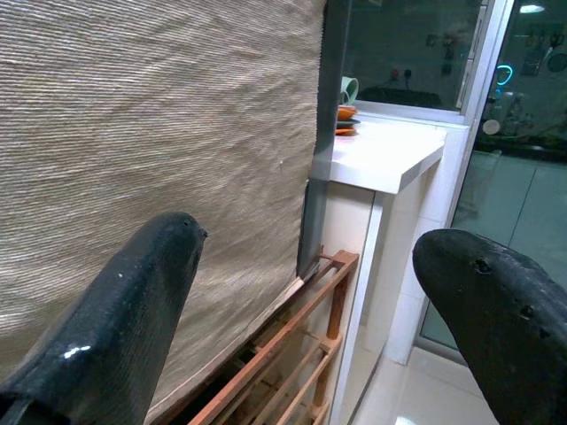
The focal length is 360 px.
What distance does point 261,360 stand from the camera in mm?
368

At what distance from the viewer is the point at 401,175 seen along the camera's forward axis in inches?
21.88

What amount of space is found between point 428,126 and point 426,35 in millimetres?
239

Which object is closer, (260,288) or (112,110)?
(112,110)

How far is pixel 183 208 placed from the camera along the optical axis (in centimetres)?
23.2

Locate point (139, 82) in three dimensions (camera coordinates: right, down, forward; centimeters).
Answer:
(-7.4, -6.5, 18.5)

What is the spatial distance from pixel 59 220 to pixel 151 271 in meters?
0.129

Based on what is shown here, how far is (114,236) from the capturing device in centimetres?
19.4

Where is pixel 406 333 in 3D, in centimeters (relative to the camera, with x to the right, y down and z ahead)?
(38.8, 39.1, 109.9)

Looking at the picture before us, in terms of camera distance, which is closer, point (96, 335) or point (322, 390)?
point (96, 335)

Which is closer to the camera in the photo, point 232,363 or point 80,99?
point 80,99

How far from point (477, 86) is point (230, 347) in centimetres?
88.9

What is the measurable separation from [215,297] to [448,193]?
85.5 centimetres

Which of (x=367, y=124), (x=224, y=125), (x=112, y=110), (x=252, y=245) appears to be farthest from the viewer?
(x=367, y=124)

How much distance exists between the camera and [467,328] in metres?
0.081

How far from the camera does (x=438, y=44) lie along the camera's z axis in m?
0.940

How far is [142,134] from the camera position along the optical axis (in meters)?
0.193

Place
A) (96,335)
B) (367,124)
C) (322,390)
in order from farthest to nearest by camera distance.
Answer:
(367,124)
(322,390)
(96,335)

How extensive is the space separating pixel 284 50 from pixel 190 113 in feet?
0.396

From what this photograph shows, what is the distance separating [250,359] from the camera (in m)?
0.373

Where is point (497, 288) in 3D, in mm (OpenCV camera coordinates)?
(43, 16, 70)

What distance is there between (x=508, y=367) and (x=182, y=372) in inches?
10.00

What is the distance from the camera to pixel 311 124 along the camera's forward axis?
370 mm
